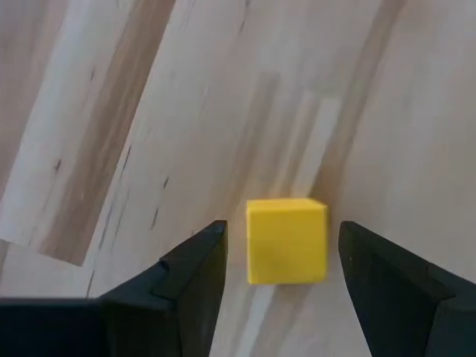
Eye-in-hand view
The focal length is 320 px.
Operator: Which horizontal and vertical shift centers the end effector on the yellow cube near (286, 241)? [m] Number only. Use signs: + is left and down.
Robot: +0.000, +0.009
